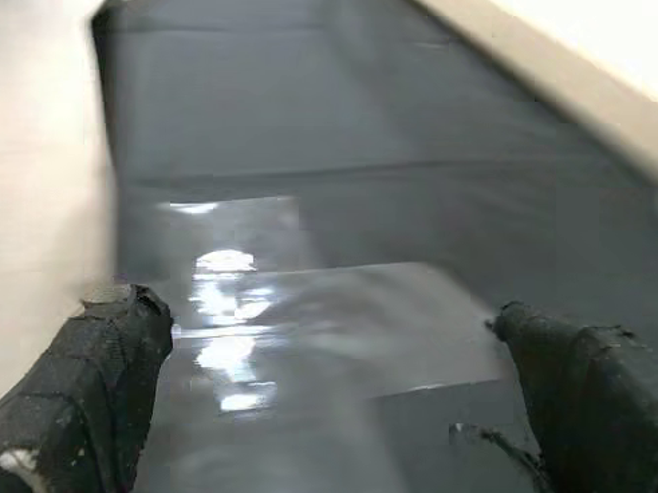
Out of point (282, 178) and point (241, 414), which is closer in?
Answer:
Point (241, 414).
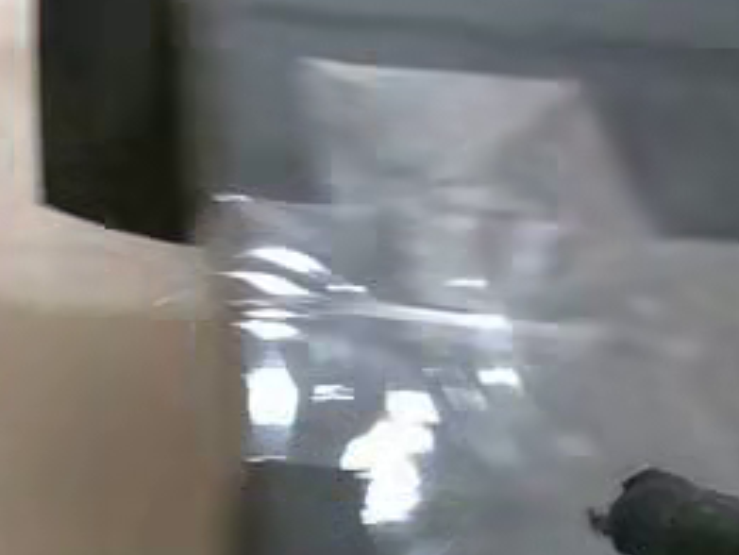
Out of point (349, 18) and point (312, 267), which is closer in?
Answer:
Point (312, 267).
